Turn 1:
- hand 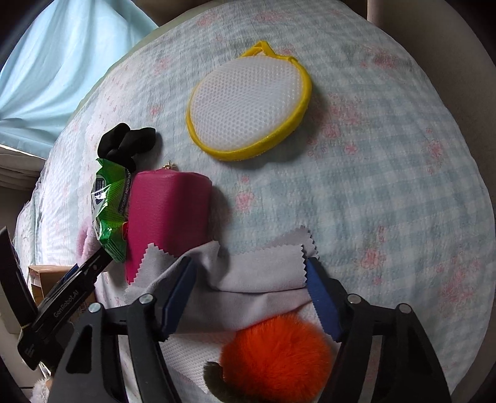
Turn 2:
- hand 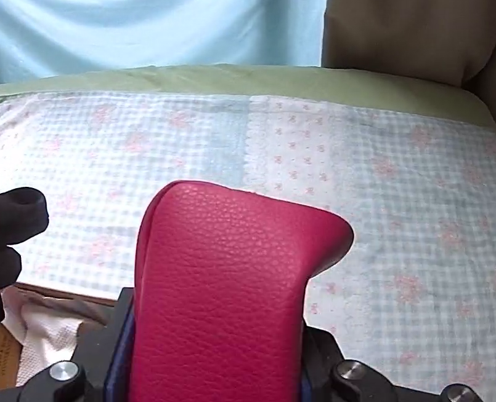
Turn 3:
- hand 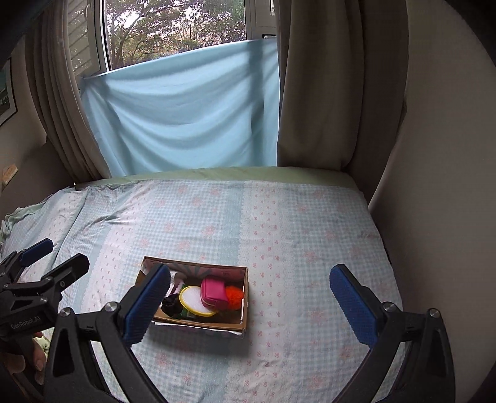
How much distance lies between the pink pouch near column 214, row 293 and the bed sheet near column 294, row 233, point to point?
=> 0.349 m
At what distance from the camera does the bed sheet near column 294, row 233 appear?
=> 0.654 m
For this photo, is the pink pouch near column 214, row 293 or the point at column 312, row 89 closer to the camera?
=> The pink pouch near column 214, row 293
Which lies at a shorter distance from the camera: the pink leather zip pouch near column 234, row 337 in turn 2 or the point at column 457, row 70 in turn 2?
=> The pink leather zip pouch near column 234, row 337 in turn 2
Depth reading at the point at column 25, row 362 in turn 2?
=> 0.391 m
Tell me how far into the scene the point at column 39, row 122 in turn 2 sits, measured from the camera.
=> 0.686 m
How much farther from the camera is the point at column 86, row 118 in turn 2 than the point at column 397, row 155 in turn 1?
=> 0.579 m
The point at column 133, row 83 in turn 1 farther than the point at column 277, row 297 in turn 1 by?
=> 0.116 m
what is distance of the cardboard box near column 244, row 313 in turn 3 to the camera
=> 0.408 m
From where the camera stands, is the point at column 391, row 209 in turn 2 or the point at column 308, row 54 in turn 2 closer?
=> The point at column 391, row 209 in turn 2
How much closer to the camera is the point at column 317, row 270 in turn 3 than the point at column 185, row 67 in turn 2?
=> 0.225 m
